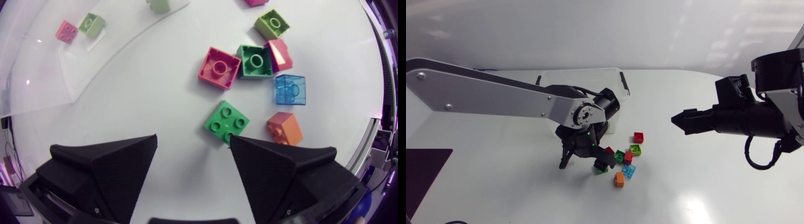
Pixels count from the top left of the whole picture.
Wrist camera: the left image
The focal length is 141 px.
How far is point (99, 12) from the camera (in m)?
0.155
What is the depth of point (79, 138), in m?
0.155
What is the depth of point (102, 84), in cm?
15.3
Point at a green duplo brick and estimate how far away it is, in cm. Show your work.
Location: (226, 122)
Edges: (215, 136), (236, 109)
Size in pixels = √((236 - 215)² + (136 - 109)²) = 34 px
True size ≈ 3.0 cm
Depth = focal length × true size / size in pixels = 141 × 3.0 / 34 = 12.4 cm
